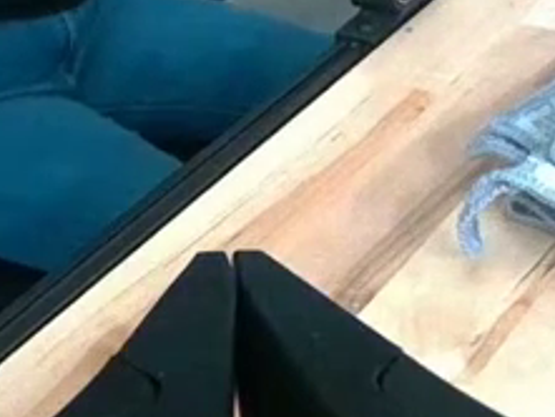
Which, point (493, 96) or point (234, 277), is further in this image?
point (493, 96)

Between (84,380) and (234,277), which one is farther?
(84,380)

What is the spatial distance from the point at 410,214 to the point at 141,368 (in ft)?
0.788

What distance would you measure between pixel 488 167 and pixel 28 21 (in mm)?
427

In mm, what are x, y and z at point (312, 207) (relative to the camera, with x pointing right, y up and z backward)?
(12, 1, -317)

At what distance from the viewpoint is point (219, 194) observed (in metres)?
0.331

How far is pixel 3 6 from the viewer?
1.947 ft

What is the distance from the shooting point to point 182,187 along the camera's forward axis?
13.22 inches

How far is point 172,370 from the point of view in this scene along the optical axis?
72 mm

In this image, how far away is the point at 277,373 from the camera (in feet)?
0.265

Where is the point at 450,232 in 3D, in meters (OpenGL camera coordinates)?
(0.058, -0.008, -0.295)

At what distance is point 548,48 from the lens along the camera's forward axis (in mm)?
373

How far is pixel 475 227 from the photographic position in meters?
0.288

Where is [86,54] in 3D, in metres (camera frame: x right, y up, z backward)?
(-0.161, 0.130, -0.667)

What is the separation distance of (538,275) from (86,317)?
0.499 ft

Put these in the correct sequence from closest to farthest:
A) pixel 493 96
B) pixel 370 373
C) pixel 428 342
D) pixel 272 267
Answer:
pixel 370 373
pixel 272 267
pixel 428 342
pixel 493 96

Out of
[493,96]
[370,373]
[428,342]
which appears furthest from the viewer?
[493,96]

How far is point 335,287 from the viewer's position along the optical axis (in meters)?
0.283

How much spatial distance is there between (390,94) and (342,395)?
12.11 inches

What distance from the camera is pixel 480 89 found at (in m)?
0.357

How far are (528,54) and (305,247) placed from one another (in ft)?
0.482

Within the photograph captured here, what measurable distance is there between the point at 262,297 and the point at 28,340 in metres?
0.218
